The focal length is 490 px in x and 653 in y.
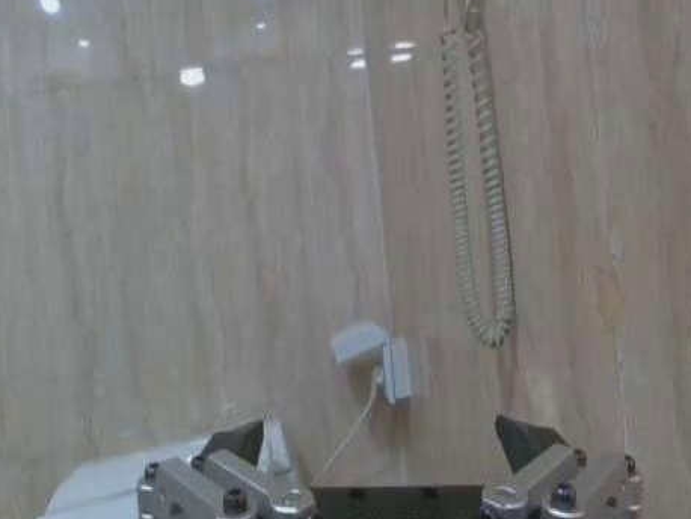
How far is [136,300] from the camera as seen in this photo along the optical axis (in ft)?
3.09

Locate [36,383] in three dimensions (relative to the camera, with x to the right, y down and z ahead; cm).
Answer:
(-57.6, 17.5, 92.0)

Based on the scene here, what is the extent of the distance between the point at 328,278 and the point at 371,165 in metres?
0.19

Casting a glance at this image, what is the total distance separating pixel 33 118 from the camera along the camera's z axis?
939mm

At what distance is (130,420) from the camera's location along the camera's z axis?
3.051 feet

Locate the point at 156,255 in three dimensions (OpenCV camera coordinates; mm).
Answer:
(-363, -5, 951)

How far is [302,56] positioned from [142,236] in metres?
0.41

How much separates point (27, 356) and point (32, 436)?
0.368ft

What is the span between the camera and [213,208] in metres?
0.96

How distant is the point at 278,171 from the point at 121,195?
300 mm

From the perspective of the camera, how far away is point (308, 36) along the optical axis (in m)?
1.00

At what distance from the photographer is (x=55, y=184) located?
939 millimetres

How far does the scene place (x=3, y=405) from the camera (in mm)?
913

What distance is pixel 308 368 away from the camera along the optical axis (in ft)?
3.20

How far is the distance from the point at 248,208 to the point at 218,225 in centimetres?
6.3

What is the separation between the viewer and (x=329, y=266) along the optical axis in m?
0.98

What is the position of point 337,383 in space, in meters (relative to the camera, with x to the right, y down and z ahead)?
(-0.016, 0.189, 0.985)

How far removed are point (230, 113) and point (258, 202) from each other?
0.466ft
